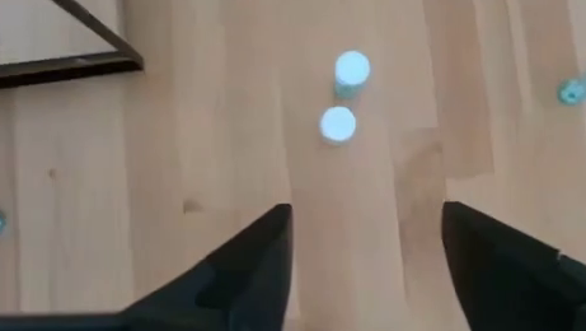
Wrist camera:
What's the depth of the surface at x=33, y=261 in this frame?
37.7 centimeters.
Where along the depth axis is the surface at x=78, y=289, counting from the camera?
37.5 centimeters.
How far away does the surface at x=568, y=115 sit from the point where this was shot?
36.2 centimeters.
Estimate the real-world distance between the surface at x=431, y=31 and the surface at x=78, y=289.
39.2 centimeters.
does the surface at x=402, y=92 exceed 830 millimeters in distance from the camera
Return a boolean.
False
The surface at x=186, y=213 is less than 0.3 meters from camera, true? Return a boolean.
False
